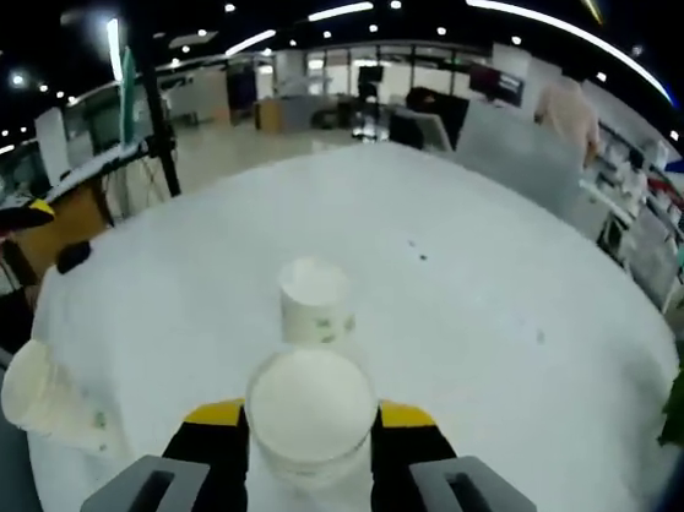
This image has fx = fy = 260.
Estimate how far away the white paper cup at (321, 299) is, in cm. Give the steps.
Real size ≈ 4.9 cm
Edges: (281, 303), (348, 298)
Apparent size = sqrt((348 - 281)^2 + (303 - 298)^2) = 67 px
Depth = focal length * real size / apparent size = 260 * 4.9 / 67 = 19.0 cm
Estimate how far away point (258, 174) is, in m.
0.600
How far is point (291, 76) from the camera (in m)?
3.924
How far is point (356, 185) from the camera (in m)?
0.527
